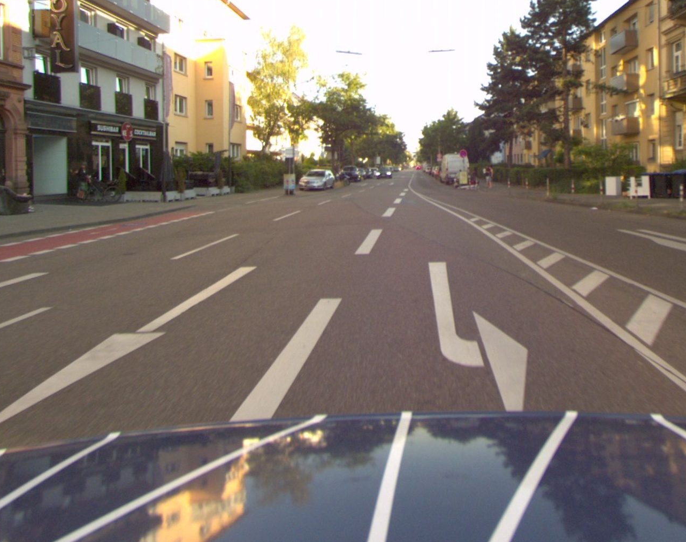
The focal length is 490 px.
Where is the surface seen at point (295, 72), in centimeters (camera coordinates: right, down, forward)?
(-366, -1556, 3685)

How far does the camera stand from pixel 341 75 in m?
38.8

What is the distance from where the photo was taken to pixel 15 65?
65.1ft

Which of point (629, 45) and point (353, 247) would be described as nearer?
point (353, 247)

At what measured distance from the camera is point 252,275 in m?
8.07

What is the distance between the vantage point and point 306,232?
493 inches

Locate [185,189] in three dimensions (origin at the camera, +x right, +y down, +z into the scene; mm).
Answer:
(-7505, -4125, 24721)

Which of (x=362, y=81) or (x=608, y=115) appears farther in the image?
(x=362, y=81)

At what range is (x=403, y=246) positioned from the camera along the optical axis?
32.2 ft

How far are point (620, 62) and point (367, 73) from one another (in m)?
19.8

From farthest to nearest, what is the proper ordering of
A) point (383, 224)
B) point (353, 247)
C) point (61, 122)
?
point (61, 122)
point (383, 224)
point (353, 247)

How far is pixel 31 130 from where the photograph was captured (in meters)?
20.9

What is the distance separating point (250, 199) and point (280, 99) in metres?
20.4

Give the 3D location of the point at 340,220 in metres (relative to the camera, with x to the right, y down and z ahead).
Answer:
(0.01, -1.58, 14.91)

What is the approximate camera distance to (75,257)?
35.9 feet

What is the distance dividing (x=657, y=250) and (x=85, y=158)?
79.8ft

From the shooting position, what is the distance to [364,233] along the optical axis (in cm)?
1189

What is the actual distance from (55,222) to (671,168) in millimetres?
24489

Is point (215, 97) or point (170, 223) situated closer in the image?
point (170, 223)

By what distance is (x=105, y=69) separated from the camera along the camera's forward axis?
24.9 meters

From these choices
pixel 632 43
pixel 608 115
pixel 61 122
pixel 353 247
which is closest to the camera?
pixel 353 247

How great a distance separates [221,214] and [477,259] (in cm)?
1294

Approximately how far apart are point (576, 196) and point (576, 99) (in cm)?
1998
